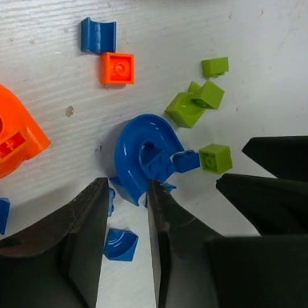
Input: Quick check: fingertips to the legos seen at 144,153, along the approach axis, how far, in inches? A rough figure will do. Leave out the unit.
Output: 1
